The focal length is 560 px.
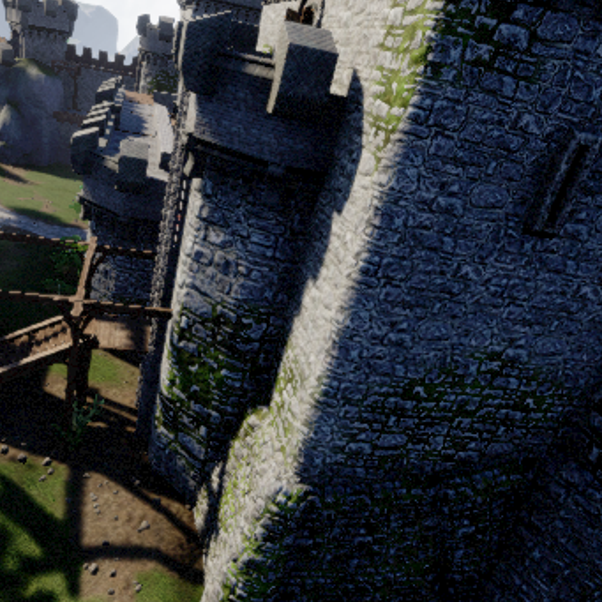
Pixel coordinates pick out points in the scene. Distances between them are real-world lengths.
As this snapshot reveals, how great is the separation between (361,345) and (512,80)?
686 cm

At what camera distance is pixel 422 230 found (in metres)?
13.9

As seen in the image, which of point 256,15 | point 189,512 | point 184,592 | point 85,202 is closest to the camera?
point 184,592

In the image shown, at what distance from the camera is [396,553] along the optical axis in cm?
1785

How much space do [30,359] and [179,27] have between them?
47.3ft

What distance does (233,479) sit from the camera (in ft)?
64.0

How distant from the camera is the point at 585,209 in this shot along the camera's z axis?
581 inches

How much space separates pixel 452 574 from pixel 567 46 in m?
15.1

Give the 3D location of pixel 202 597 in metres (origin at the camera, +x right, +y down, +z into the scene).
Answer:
(-3.32, 9.68, 17.98)

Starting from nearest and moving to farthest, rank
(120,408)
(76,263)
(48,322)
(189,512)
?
(189,512) < (48,322) < (120,408) < (76,263)

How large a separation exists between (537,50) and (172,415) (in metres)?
16.4

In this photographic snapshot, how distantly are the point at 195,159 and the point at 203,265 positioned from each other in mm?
3514

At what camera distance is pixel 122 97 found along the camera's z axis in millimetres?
42382

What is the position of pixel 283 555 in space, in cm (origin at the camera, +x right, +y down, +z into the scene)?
(-62, 743, 1645)

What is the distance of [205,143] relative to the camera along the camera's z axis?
17.3 meters

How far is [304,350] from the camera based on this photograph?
16.7m

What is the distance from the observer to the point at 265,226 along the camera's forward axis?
1755 centimetres

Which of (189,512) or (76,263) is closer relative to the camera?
(189,512)

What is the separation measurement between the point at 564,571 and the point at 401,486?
4.98 meters

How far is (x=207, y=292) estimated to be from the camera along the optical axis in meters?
19.2

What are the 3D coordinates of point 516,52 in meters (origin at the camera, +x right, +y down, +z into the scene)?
(4.35, -5.17, 12.59)

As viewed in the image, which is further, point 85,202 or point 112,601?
point 85,202

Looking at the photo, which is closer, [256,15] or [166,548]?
[166,548]
